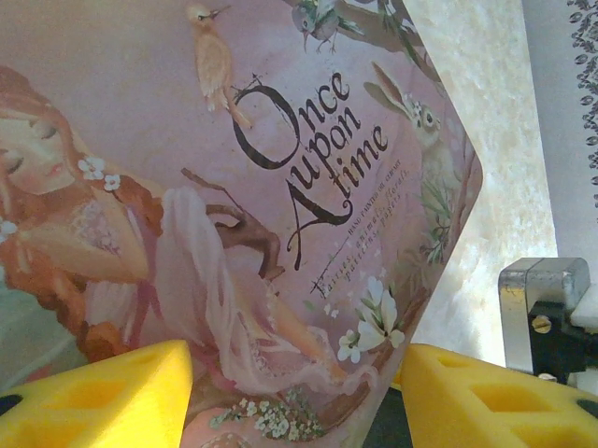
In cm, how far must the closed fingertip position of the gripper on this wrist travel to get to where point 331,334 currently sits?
3.8

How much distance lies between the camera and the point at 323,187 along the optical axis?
0.133 metres

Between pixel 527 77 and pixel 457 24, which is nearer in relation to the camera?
pixel 457 24

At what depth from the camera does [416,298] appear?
0.158 m

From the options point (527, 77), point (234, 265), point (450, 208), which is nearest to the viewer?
point (234, 265)

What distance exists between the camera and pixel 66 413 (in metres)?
0.060

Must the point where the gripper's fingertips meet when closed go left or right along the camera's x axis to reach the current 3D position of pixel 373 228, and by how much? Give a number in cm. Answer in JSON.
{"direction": "right", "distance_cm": 3.1}

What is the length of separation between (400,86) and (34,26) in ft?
0.445

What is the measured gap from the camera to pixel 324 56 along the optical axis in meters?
0.137

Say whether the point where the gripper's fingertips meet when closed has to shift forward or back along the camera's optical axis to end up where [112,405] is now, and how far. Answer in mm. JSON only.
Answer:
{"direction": "back", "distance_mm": 31}

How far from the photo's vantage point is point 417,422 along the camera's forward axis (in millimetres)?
84

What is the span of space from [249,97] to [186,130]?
0.084ft

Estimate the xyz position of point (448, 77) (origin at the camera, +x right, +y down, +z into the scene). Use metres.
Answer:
(0.156, -0.151, 0.367)

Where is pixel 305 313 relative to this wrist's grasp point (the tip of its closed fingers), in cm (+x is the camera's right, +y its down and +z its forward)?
(0.3, -0.5, 3.0)

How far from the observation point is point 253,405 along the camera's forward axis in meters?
0.108

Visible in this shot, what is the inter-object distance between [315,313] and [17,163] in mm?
93

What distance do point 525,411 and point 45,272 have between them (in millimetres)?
101

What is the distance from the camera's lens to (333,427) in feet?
0.413

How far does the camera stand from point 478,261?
0.380 m

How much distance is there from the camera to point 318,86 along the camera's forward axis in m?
0.135

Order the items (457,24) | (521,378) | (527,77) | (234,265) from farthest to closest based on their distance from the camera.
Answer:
(527,77) → (457,24) → (234,265) → (521,378)

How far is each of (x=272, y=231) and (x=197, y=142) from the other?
0.116ft

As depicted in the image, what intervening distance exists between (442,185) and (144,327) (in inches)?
5.83

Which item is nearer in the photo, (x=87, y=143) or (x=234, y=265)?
(x=87, y=143)

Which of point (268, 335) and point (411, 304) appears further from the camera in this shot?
point (411, 304)

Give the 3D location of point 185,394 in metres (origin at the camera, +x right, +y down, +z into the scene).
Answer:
(-0.027, 0.041, 0.090)

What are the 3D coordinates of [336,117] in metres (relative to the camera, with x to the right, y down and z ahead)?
(0.017, -0.042, 0.139)
